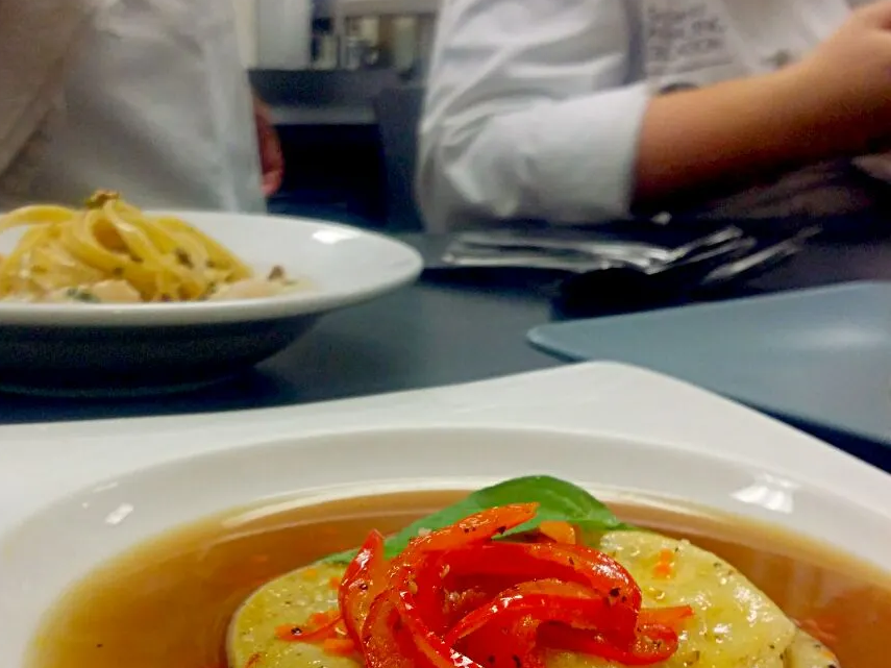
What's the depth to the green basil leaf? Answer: Roughly 29.7 cm
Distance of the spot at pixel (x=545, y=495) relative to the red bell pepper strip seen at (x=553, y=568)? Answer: Roughly 2.1 cm
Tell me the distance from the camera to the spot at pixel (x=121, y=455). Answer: Roughly 35.6 cm
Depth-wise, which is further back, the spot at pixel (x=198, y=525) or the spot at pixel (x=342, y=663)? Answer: The spot at pixel (x=198, y=525)
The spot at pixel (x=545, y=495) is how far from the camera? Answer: Roughly 29.6 cm
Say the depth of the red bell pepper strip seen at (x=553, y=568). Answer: Roughly 27.9 cm
